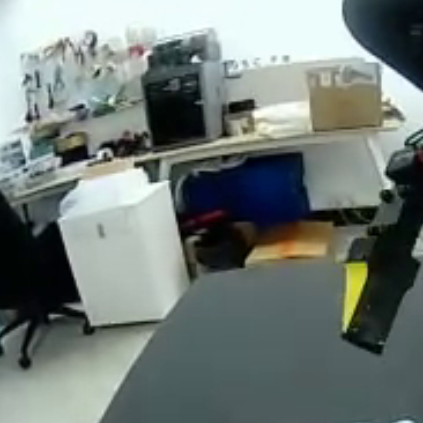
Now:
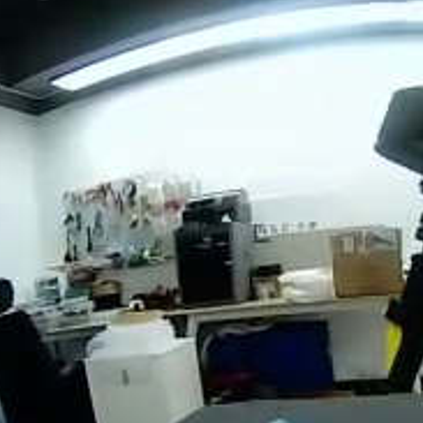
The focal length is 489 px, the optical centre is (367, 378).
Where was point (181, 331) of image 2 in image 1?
[154, 176]
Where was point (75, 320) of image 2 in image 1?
[42, 179]
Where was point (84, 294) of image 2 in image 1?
[49, 151]
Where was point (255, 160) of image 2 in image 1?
[220, 2]
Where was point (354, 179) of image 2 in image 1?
[330, 11]
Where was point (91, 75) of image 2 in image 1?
out of view
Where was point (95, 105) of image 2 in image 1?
out of view
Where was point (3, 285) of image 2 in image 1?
out of view
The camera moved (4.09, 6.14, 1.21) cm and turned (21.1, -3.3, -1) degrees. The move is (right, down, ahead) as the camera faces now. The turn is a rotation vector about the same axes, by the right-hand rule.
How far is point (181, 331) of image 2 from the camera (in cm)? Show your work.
Same point in image 1: (154, 176)
Lens distortion: too large to triangulate
Depth ≈ 274.3 cm
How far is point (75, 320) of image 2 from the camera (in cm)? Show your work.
Same point in image 1: (42, 179)
Lens distortion: too large to triangulate
Depth ≈ 280.1 cm
